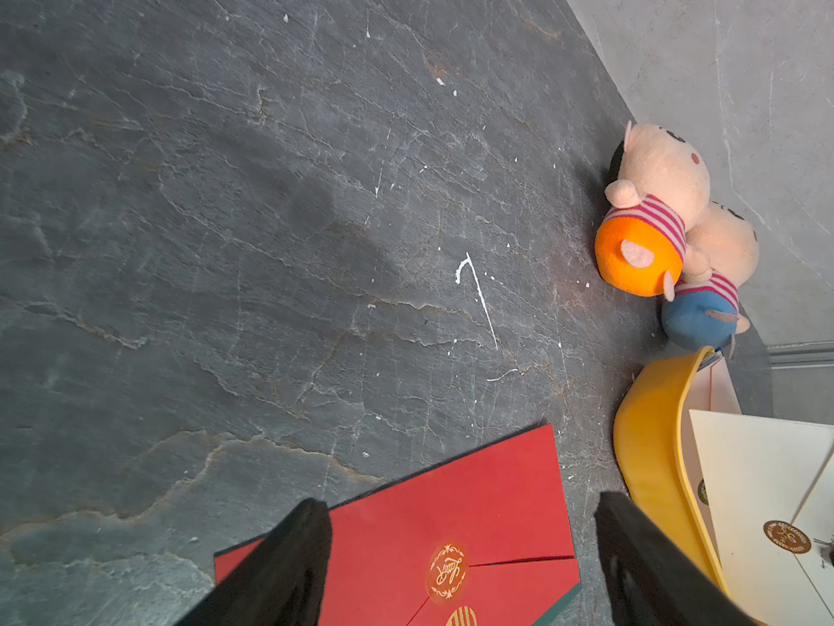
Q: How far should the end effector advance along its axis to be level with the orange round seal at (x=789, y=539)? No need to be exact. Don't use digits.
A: Twelve centimetres
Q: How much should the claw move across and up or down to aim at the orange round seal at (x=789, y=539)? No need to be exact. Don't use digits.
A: Twenty-seven centimetres right, twenty centimetres down
